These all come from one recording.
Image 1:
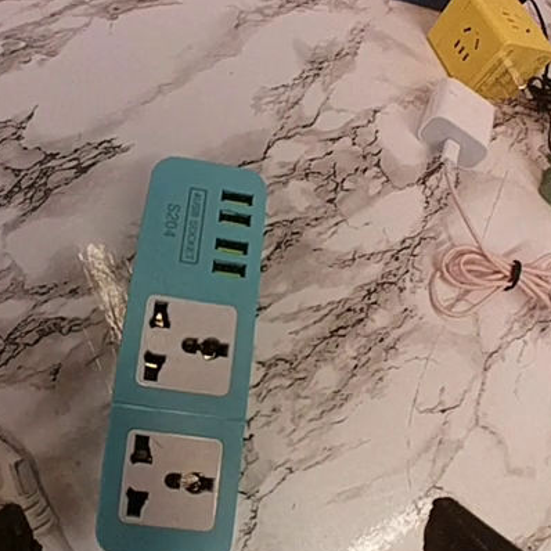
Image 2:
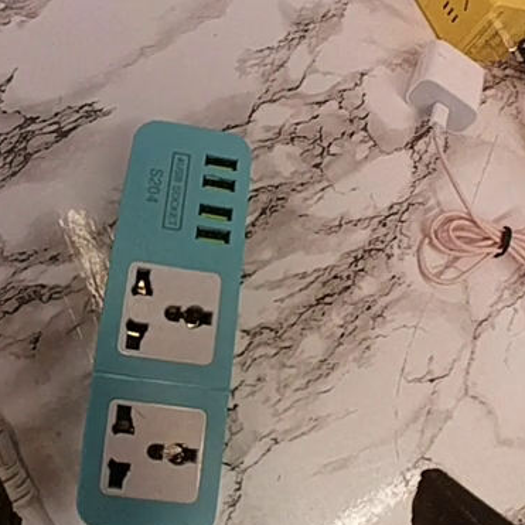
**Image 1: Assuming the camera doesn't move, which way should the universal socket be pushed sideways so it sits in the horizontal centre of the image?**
Right

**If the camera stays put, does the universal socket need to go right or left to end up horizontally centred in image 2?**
Right

